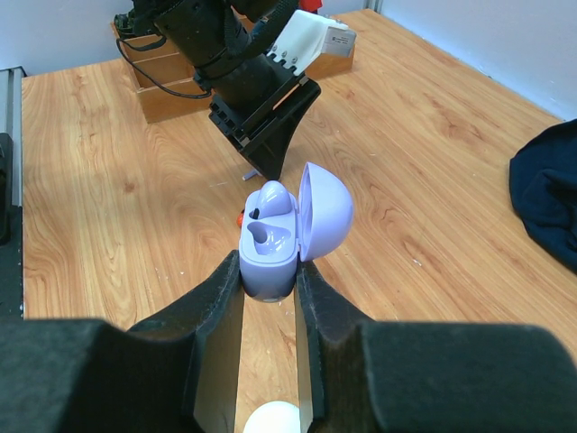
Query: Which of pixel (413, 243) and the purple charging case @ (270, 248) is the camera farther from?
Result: Pixel (413, 243)
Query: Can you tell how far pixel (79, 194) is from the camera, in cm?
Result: Approximately 40.6cm
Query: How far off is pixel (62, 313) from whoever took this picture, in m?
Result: Approximately 0.310m
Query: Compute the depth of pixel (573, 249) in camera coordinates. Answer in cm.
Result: Approximately 34.2cm
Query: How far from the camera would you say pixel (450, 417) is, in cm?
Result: Approximately 2.9cm
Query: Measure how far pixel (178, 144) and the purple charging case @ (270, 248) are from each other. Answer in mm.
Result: Approximately 384mm
